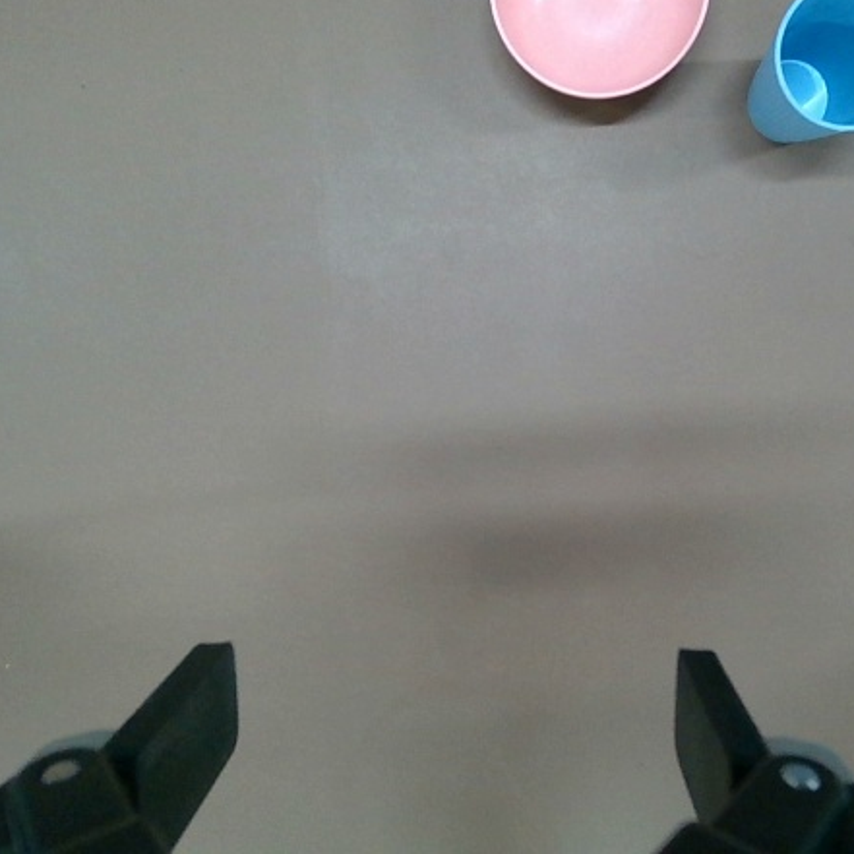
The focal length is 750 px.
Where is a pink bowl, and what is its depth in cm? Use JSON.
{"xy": [599, 6], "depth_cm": 49.2}
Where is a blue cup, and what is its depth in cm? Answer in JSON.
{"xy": [845, 64], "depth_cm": 47.0}
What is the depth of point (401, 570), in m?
0.56
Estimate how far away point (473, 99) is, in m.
0.51
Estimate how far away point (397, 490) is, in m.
0.55
